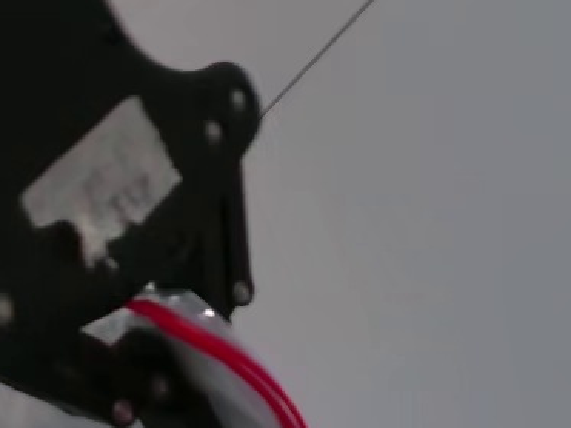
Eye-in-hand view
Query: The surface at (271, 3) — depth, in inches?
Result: 22.9 inches
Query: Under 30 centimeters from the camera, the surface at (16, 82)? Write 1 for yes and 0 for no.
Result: 1
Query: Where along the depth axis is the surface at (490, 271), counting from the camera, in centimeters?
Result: 43.1 centimeters
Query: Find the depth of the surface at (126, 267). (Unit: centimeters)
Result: 17.5 centimeters
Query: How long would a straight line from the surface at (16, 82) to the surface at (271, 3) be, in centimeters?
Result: 44.2 centimeters
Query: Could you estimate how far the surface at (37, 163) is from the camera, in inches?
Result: 6.3 inches
